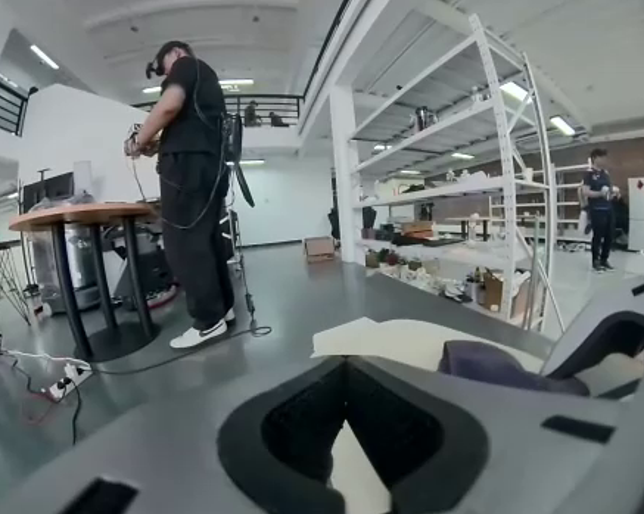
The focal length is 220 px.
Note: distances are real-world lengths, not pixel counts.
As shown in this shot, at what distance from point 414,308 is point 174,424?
130.7cm

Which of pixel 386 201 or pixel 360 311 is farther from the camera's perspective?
pixel 386 201

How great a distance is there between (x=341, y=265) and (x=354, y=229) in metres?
0.50

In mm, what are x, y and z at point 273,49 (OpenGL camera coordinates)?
(-1457, 5644, -4634)

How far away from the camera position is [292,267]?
298.5cm

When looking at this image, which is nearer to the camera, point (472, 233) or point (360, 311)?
point (360, 311)

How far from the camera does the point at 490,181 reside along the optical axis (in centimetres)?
93.8

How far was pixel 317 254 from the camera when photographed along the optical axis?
309.8 cm

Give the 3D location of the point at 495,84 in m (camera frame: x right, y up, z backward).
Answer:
(0.870, 0.877, -0.744)

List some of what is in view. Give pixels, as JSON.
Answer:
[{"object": "cloth", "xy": [504, 364]}]

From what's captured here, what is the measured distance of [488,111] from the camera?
0.86m

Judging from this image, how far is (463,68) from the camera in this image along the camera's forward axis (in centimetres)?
101.5

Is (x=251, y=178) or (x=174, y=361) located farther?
(x=251, y=178)

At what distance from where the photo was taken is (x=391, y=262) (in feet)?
8.63

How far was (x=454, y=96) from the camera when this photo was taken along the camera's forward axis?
1407mm

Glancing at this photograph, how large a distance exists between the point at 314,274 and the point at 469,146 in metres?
1.99

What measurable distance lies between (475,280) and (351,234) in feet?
5.09

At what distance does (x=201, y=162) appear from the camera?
36.47 inches
